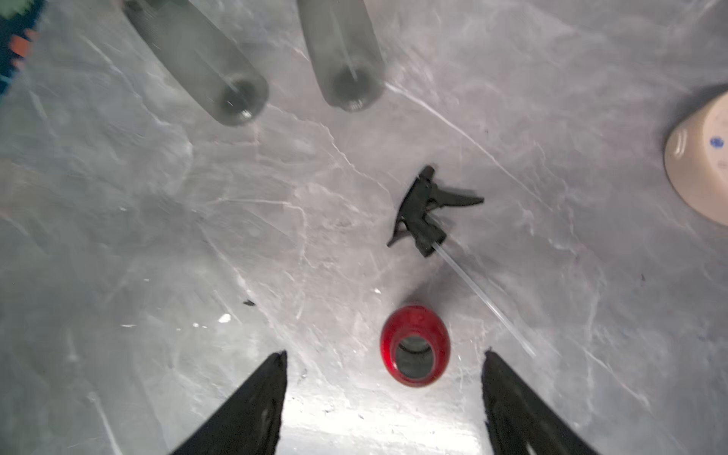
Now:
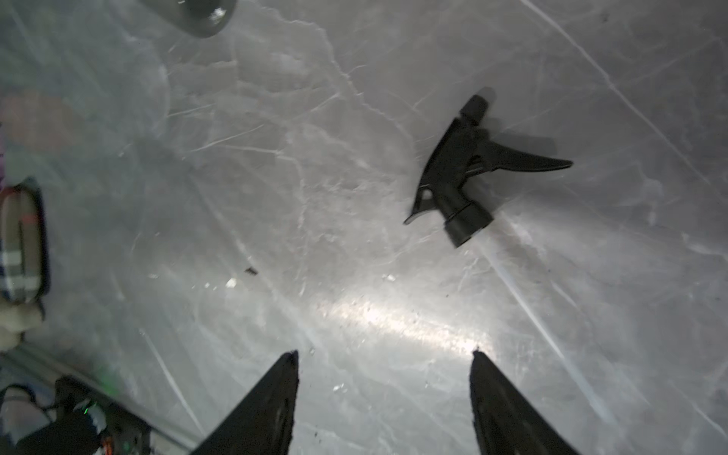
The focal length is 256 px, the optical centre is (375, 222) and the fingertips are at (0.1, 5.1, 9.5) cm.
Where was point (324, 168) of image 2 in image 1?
[324, 213]
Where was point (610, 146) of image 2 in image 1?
[503, 193]
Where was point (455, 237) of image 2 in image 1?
[423, 248]
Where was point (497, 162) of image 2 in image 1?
[444, 201]
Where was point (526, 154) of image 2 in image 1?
[461, 196]
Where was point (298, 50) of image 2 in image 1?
[308, 138]
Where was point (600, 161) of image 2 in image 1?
[499, 202]
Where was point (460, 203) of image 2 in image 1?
[424, 225]
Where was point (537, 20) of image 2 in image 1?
[454, 131]
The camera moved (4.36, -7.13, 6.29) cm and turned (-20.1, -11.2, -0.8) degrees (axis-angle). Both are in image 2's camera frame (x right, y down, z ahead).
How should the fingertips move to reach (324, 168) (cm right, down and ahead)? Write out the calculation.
In image 1: (324, 213)
Lens distortion: small
Corrected for the turn = (324, 213) rotated by (20.1, 11.2, 0.8) degrees = (374, 118)
Shift in x = 374 - 324 = 50 px
Pixels from centre = 374 - 375 = -1 px
Depth = (focal length * move right - pixels from centre * move ahead) / shift = (256 * 4.36 - (-1) * 6.29) / 50 = (1116.16 - (-6.29)) / 50 = 1122.45 / 50 = 22.4 cm
Right of the camera: about -4.5 cm
Down from the camera: about -4.4 cm
Offset = (right, down, depth) - fingertips = (-4.5, -4.4, 22.4) - (0.1, 5.1, 9.5) = (-4.6, -9.5, 12.9) cm
Between the fingers? no
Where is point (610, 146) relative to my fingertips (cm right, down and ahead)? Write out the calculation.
In image 1: (503, 193)
Lens distortion: small
Corrected for the turn = (503, 193) rotated by (20.1, 11.2, 0.8) degrees = (596, 85)
Shift in y = 85 - 146 = -61 px
Pixels from centre = 85 - 222 = -137 px
Depth = (focal length * move down - pixels from centre * move ahead) / shift = (256 * (-7.13) - (-137) * 6.29) / (-61) = (-1825.28 - (-861.73)) / (-61) = -963.55 / (-61) = 15.8 cm
Right of the camera: about 14.5 cm
Down from the camera: about -4.4 cm
Offset = (right, down, depth) - fingertips = (14.5, -4.4, 15.8) - (0.1, 5.1, 9.5) = (14.4, -9.5, 6.3) cm
Between the fingers? no
